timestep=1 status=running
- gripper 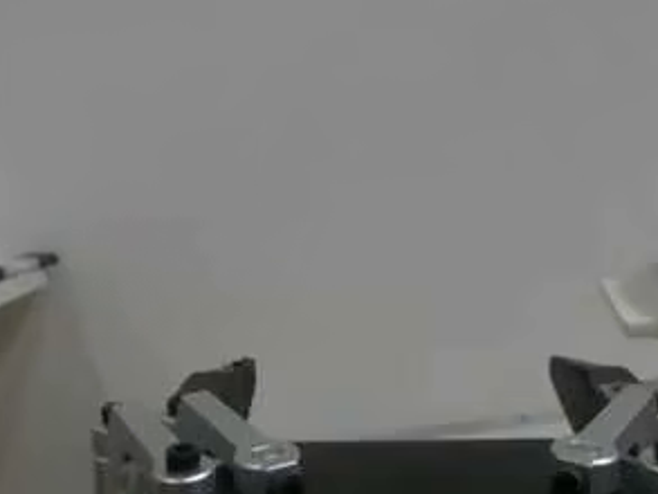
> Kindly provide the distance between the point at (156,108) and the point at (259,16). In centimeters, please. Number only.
12.8
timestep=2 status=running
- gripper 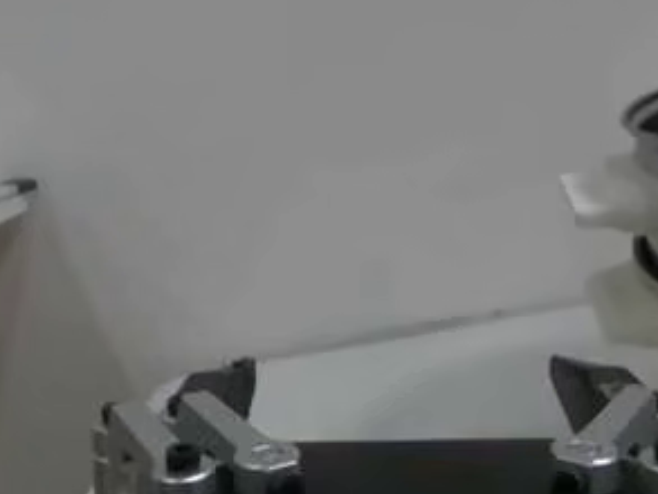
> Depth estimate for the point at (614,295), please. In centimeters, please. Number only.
36.9
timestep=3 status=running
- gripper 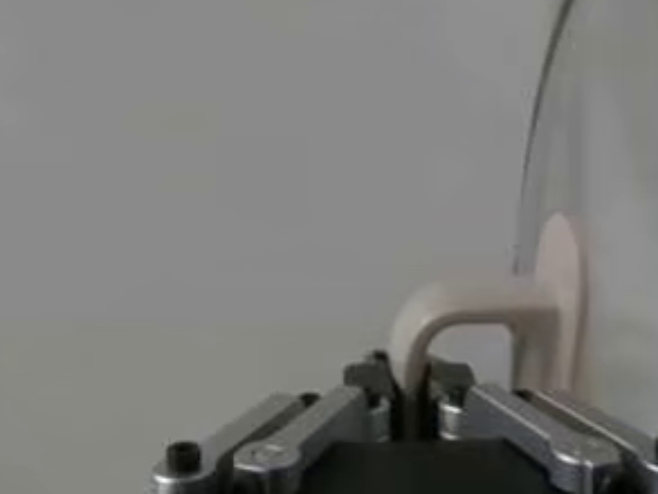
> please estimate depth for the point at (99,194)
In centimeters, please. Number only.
64.9
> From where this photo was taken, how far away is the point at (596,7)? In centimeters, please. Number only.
53.2
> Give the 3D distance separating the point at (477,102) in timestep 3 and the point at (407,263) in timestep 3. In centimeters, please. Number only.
15.5
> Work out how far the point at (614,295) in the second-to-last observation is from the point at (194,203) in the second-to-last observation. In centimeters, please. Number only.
44.6
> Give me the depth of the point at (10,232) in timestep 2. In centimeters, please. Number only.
74.2
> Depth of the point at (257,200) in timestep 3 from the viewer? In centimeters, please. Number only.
64.8
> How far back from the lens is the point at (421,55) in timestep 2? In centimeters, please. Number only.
64.9
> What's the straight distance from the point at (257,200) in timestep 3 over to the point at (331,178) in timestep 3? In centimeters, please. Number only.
6.8
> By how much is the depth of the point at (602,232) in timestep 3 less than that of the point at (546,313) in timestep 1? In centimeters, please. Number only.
9.7
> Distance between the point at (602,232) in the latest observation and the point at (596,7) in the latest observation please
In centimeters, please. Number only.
17.3
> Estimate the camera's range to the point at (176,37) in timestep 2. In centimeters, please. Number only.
66.8
